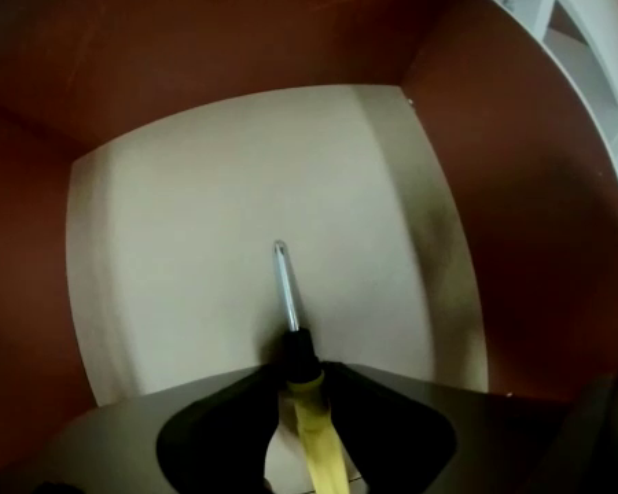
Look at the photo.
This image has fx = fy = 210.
* **the screwdriver @ (319, 452) to the point at (477, 271) straight line (cm):** 15.1
* **Distance (the point at (416, 271), the point at (223, 207)) (cm):** 11.6
* **the point at (272, 172) observed depth (cm):** 11.5
